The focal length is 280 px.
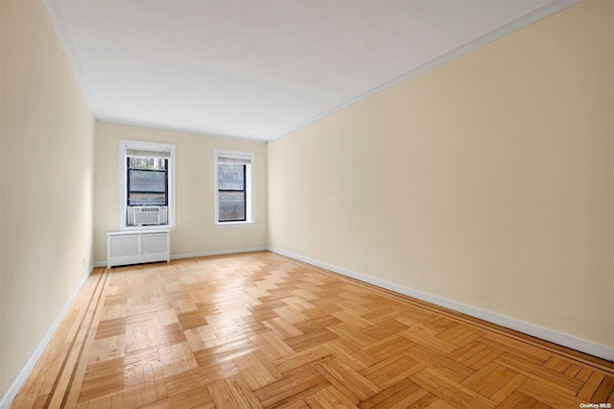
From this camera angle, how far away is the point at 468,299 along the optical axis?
112 inches

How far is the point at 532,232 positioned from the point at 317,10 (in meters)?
2.58

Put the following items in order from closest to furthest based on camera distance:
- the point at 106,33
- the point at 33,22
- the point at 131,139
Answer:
the point at 33,22 → the point at 106,33 → the point at 131,139

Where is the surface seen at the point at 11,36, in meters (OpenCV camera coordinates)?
(-1.73, -0.98, 1.64)

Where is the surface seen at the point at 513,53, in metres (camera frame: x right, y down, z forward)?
(1.83, -1.34, 2.49)

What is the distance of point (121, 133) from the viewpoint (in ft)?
17.4

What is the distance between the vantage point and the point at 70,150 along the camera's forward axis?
3105mm

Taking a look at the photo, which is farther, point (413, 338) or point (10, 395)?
point (413, 338)

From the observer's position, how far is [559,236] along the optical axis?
7.34 ft

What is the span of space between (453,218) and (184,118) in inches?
179

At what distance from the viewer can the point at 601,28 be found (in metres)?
2.04

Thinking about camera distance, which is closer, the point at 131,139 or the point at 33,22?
the point at 33,22

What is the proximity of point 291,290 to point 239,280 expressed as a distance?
913mm

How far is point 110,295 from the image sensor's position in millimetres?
3469

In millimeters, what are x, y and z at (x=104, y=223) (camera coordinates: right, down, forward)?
(-3694, 341, 5117)

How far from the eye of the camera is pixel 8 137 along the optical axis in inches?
63.5

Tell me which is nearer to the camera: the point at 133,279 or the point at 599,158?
the point at 599,158

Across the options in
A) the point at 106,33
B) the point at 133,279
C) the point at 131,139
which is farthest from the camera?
the point at 131,139

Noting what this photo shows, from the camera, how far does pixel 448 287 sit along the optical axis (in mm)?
3010

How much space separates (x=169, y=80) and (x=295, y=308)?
3114mm

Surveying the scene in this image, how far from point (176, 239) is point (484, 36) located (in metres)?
5.82

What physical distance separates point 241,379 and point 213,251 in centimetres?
467

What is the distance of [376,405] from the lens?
1.57 metres
